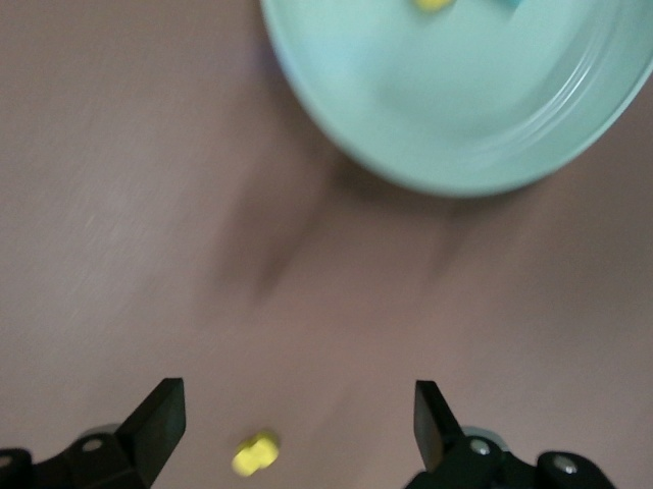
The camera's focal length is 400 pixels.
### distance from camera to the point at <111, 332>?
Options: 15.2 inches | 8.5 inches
8.5 inches

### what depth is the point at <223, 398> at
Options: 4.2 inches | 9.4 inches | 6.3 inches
9.4 inches

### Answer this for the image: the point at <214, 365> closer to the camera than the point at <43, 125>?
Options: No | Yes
No

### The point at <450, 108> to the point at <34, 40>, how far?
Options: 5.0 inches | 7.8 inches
7.8 inches

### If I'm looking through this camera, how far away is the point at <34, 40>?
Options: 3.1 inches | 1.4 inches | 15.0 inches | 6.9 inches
6.9 inches

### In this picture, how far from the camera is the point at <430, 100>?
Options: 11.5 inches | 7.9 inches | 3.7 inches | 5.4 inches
7.9 inches

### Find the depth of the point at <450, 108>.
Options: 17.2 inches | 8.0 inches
8.0 inches

